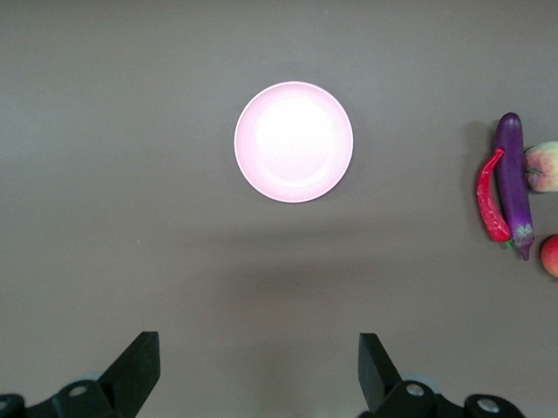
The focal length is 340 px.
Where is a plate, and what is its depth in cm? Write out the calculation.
Pixel: (293, 134)
Edge pixels: (293, 81), (293, 202)
Apparent span = 202 - 81 = 121 px
Physical span: about 19.9 cm
Distance = focal length * physical span / apparent span = 340 * 19.9 / 121 = 55.9 cm
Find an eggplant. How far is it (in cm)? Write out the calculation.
Pixel: (510, 169)
Edge pixels: (504, 115), (520, 253)
Apparent span = sqrt((520 - 504)^2 + (253 - 115)^2) = 139 px
Physical span: about 23.6 cm
Distance = focal length * physical span / apparent span = 340 * 23.6 / 139 = 57.7 cm
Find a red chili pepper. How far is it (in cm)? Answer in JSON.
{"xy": [497, 226], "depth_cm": 56.4}
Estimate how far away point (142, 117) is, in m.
0.592
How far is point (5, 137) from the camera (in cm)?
61.2
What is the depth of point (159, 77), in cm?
57.8
